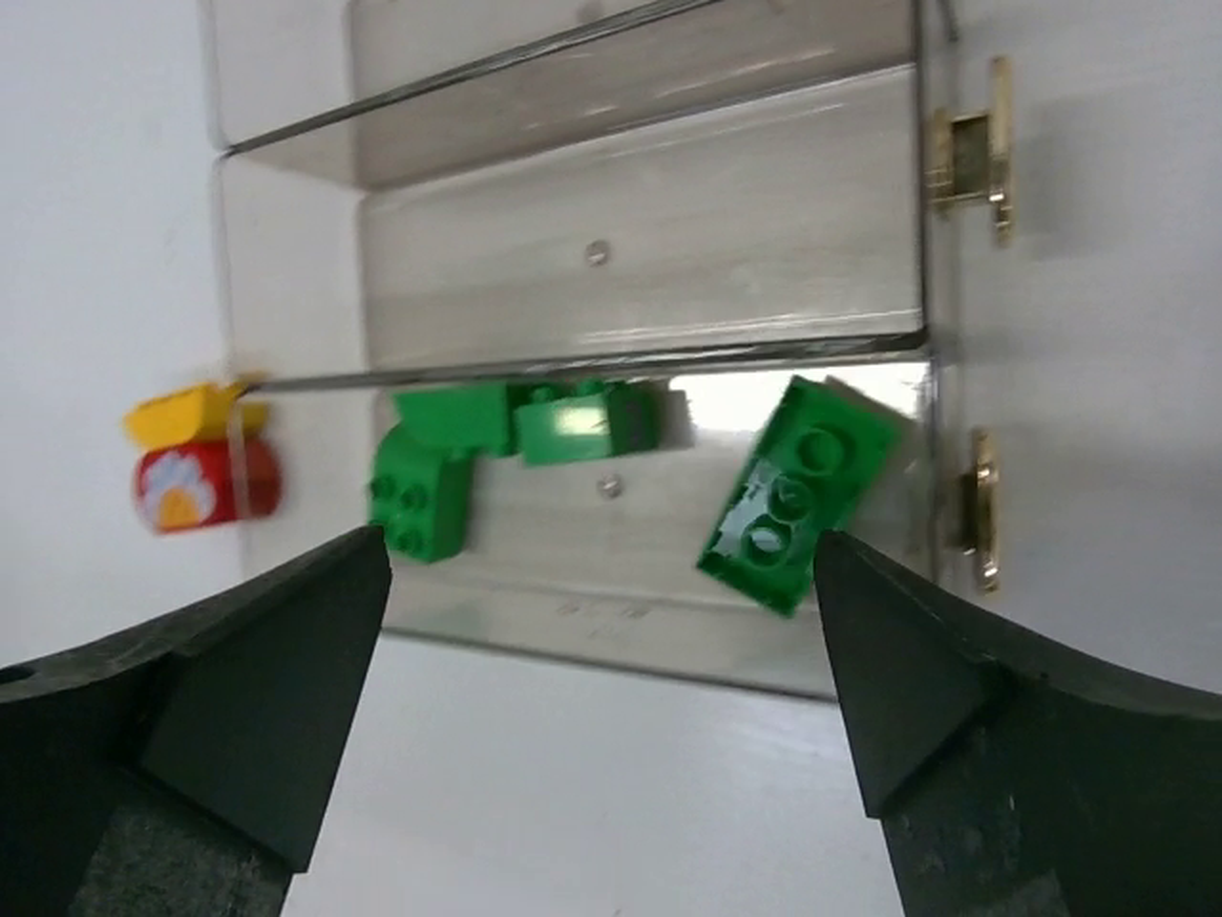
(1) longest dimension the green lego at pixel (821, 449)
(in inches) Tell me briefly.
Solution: About 2.4 in, I think.
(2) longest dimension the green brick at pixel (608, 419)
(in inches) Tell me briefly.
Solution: About 1.8 in, I think.
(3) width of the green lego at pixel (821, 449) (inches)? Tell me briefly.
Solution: Somewhere near 1.2 in.
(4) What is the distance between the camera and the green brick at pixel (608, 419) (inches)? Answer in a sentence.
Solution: Its depth is about 8.6 in.
